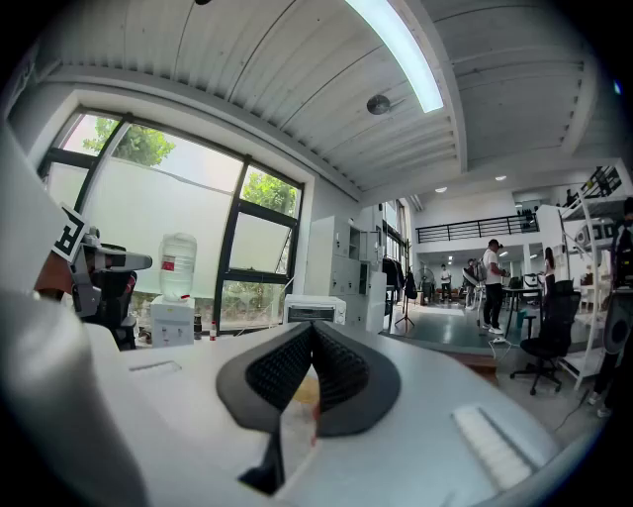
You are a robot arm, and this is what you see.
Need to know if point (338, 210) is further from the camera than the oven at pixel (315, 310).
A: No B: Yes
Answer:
B
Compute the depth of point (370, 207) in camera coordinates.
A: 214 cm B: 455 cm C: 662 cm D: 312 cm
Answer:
D
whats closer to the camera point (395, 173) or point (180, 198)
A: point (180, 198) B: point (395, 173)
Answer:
A
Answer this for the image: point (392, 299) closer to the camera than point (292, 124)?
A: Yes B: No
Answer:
B
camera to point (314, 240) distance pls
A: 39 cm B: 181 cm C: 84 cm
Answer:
B
